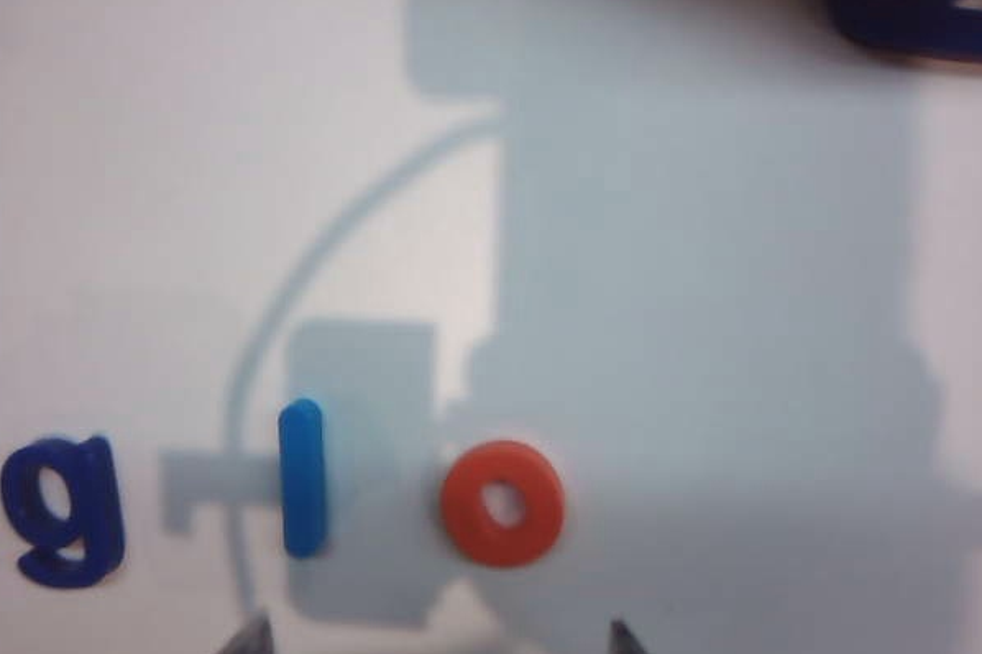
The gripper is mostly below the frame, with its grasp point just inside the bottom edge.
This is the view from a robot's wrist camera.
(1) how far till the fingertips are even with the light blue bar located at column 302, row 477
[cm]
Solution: 5.3 cm
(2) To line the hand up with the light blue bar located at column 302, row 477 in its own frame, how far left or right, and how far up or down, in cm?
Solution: left by 3.4 cm, down by 2.0 cm
